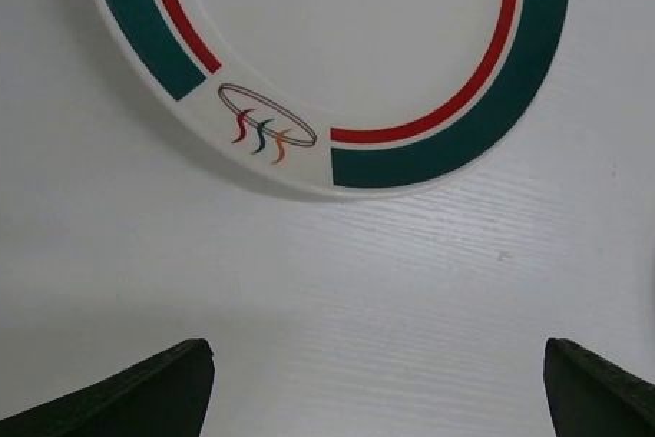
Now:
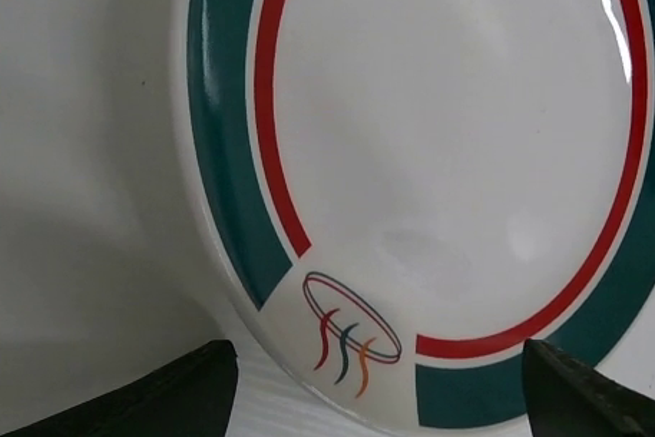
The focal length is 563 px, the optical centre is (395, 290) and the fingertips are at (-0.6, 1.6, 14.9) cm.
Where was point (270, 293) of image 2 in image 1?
[186, 93]
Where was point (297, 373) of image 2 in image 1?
[215, 143]
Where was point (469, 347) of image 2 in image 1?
[378, 135]
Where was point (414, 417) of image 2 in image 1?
[330, 180]
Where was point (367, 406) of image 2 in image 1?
[284, 169]
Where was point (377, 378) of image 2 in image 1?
[294, 154]
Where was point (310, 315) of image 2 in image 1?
[227, 111]
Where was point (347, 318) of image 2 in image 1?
[263, 115]
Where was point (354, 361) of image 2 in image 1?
[271, 142]
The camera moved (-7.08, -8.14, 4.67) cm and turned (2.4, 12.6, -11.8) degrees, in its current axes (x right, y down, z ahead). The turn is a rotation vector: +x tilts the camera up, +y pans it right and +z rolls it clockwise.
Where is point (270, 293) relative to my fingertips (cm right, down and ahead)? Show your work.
Match in image 1: (186, 93)
Lens distortion: small
With the camera's turn undone = (186, 93) rotated by (-2.4, -12.6, 11.8) degrees = (85, 45)
Disparity in y = 45 − 293 = -248 px
Pixels from centre = 45 − 290 = -245 px
Depth = (focal length × move down − pixels from centre × move ahead) / disparity = (563 × (-8.14) − (-245) × 4.67) / (-248) = (-4582.82 − (-1144.15)) / (-248) = -3438.67 / (-248) = 13.9 cm
Right of the camera = (x − centre x) × depth / focal length = (270 − 395) × 13.9 / 563 = -3.1 cm
Down from the camera = (y − centre y) × depth / focal length = (293 − 290) × 13.9 / 563 = 0.1 cm
From the fingertips = (right, down, depth) − fingertips = (-3.1, 0.1, 13.9) − (-0.6, 1.6, 14.9) = (-2.5, -1.5, -1.0) cm
If I closed now, would that point be between the fingertips? no
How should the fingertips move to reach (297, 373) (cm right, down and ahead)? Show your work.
Match in image 1: (215, 143)
Lens distortion: small
With the camera's turn undone = (215, 143) rotated by (-2.4, -12.6, 11.8) degrees = (106, 105)
Disparity in y = 105 − 373 = -268 px
Pixels from centre = 105 − 290 = -185 px
Depth = (focal length × move down − pixels from centre × move ahead) / disparity = (563 × (-8.14) − (-185) × 4.67) / (-268) = (-4582.82 − (-863.95)) / (-268) = -3718.87 / (-268) = 13.9 cm
Right of the camera = (x − centre x) × depth / focal length = (297 − 395) × 13.9 / 563 = -2.4 cm
Down from the camera = (y − centre y) × depth / focal length = (373 − 290) × 13.9 / 563 = 2.0 cm
From the fingertips = (right, down, depth) − fingertips = (-2.4, 2.0, 13.9) − (-0.6, 1.6, 14.9) = (-1.8, 0.4, -1.0) cm
If I closed now, would that point be between the fingertips? yes
